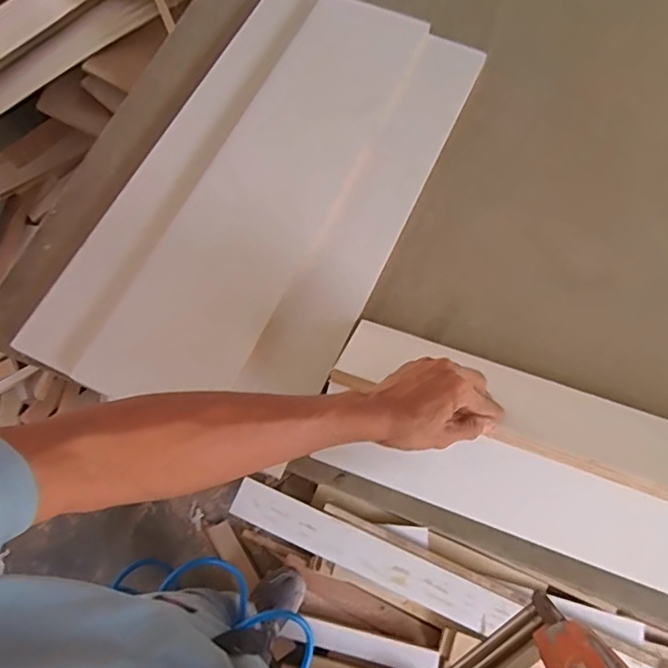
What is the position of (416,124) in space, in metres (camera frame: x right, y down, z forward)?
(0.120, -0.308, 0.806)

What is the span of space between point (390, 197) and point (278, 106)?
209 mm

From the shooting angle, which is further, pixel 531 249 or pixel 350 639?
pixel 350 639

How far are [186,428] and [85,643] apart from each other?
6.04 inches

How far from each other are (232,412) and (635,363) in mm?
548

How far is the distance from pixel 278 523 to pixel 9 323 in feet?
2.596

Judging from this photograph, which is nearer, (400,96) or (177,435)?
(177,435)

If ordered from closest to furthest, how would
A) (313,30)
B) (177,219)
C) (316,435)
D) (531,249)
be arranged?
(316,435)
(177,219)
(531,249)
(313,30)

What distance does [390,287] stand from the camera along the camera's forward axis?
0.711 m

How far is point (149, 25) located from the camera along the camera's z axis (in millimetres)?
1212

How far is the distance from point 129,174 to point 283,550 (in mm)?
937

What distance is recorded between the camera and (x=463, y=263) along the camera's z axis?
741mm

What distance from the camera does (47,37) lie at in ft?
4.047

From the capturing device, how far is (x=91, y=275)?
68.5cm

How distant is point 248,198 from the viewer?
705 millimetres

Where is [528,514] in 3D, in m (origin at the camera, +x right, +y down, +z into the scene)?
(0.211, 0.197, 0.582)

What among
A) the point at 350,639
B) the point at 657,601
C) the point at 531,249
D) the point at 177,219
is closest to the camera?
the point at 657,601

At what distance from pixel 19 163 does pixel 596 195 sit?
1.238 meters

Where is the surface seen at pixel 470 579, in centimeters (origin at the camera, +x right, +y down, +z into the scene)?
(30.2, 54.9, 118.6)

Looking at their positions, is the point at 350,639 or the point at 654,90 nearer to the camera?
the point at 654,90

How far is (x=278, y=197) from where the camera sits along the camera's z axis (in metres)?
0.715

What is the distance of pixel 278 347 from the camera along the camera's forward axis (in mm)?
638

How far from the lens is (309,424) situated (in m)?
0.437
